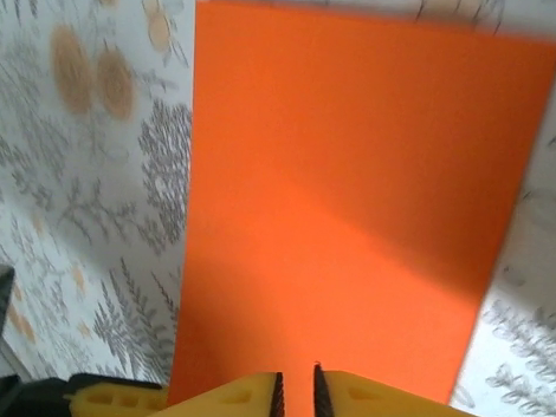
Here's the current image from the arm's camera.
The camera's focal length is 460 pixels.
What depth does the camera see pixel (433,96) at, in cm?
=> 9.7
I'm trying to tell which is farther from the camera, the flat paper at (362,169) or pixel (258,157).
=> pixel (258,157)
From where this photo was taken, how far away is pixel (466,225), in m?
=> 0.099
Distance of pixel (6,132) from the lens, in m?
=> 0.310
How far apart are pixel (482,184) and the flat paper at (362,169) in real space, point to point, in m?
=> 0.029
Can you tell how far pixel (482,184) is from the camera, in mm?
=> 95
